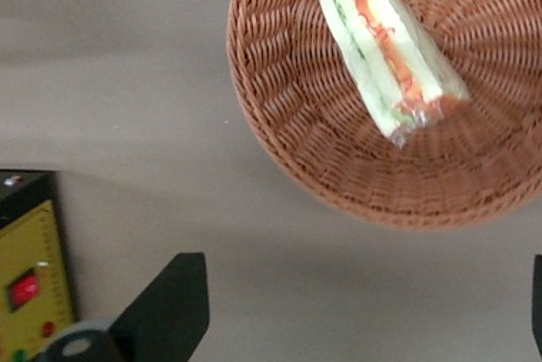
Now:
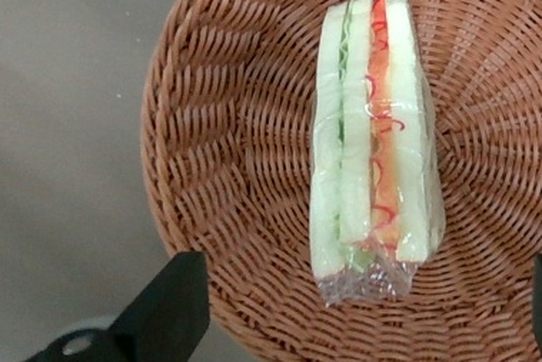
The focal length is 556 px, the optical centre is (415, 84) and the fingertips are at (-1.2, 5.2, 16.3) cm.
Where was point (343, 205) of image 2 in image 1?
[380, 90]
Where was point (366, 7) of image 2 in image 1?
out of view
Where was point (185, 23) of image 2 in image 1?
[239, 47]
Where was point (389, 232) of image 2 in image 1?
[414, 90]
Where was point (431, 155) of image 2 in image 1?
[423, 39]
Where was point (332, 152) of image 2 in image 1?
[360, 67]
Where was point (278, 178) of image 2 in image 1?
[350, 115]
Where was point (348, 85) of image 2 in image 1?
[351, 26]
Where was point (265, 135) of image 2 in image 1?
[327, 93]
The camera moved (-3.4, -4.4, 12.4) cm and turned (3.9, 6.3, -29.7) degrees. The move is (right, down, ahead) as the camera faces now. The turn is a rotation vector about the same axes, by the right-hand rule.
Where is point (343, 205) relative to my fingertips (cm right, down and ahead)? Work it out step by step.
Same point in image 1: (380, 90)
Lens distortion: small
Without the rotation = (380, 90) rotated by (-3.9, -6.3, 29.7) degrees = (313, 93)
Disparity in y = 93 - 205 = -112 px
Pixels from centre = 93 - 84 = 9 px
Depth = (focal length * move down - pixels from centre * move ahead) / disparity = (556 * (-4.4) - 9 * 12.4) / (-112) = (-2446.4 - 111.6) / (-112) = -2558 / (-112) = 22.8 cm
Right of the camera = (x - centre x) * depth / focal length = (343 - 415) * 22.8 / 556 = -3.0 cm
Down from the camera = (y - centre y) * depth / focal length = (205 - 84) * 22.8 / 556 = 5.0 cm
Offset = (right, down, depth) - fingertips = (-3.0, 5.0, 22.8) - (-1.2, 5.2, 16.3) = (-1.8, -0.2, 6.5) cm
Between the fingers? no
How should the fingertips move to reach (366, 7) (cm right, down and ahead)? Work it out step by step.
Same point in image 1: out of view, so can't triangulate
Depth ~ 29.7 cm
Right of the camera = (x - centre x) * depth / focal length = (366 - 415) * 29.7 / 556 = -2.6 cm
Down from the camera = (y - centre y) * depth / focal length = (7 - 84) * 29.7 / 556 = -4.1 cm
Offset = (right, down, depth) - fingertips = (-2.6, -4.1, 29.7) - (-1.2, 5.2, 16.3) = (-1.4, -9.3, 13.4) cm
Between the fingers? no
